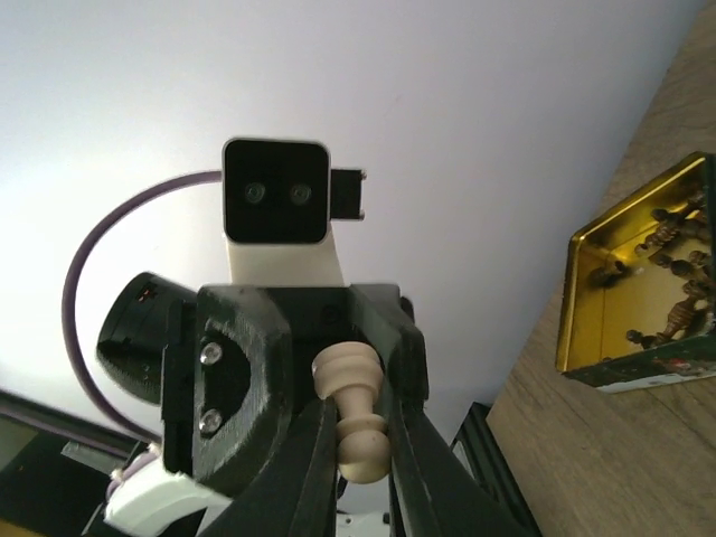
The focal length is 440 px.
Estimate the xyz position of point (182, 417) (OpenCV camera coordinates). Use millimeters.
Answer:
(-65, 56, 162)

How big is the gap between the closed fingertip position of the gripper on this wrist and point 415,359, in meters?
0.02

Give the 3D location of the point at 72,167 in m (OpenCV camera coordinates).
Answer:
(-0.413, -0.147, 0.630)

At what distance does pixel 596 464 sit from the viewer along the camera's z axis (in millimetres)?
405

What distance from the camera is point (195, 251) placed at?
0.65m

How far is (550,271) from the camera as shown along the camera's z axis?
2.185 feet

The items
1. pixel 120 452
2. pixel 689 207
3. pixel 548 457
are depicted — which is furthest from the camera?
pixel 120 452

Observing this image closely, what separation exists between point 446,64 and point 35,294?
0.71 metres

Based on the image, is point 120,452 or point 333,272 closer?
point 333,272

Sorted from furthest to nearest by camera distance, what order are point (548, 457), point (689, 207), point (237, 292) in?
point (548, 457) > point (689, 207) > point (237, 292)

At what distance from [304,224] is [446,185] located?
497 mm

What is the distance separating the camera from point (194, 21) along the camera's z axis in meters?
0.59

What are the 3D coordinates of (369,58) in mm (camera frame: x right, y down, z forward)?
(19, -292, 605)

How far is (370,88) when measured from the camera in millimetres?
614

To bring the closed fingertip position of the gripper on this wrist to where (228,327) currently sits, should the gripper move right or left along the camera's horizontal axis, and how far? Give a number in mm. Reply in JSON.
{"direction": "left", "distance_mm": 37}

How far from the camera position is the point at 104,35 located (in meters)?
0.59

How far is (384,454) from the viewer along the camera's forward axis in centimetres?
7.9

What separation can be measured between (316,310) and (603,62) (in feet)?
2.10

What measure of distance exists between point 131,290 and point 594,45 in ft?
2.17

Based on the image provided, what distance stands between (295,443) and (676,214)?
0.45 m

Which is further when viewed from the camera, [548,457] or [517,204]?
[517,204]

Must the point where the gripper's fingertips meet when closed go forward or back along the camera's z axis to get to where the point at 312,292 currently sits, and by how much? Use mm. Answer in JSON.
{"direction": "forward", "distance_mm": 77}

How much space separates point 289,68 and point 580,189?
45.4 centimetres

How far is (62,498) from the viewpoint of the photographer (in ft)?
2.48

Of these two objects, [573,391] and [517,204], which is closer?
[573,391]

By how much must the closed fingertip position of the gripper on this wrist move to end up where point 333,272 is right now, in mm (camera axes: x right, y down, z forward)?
(-11, -33, 90)

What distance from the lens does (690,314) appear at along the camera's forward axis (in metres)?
0.35
